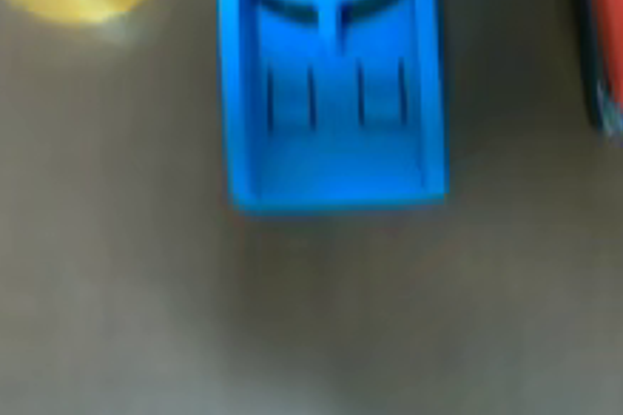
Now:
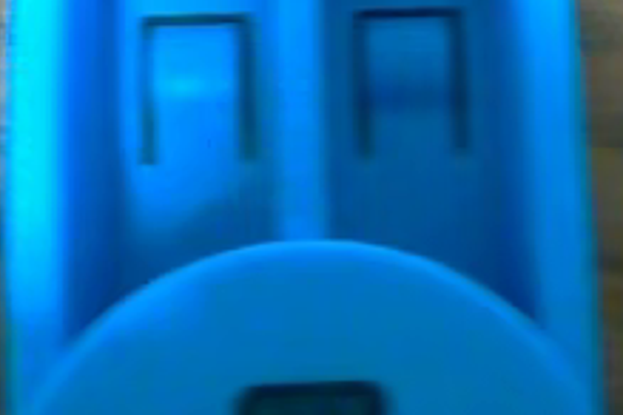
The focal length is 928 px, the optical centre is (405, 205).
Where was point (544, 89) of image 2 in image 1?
out of view
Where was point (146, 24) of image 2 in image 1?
out of view
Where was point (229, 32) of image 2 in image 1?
out of view
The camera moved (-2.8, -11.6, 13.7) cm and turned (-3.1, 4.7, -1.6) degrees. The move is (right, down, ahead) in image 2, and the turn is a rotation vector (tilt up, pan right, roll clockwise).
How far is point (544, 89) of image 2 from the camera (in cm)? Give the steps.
Same point in image 1: out of view, so can't triangulate
Estimated depth ≈ 8.9 cm
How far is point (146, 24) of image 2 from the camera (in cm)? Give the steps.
Same point in image 1: out of view, so can't triangulate
Estimated depth ≈ 9.8 cm
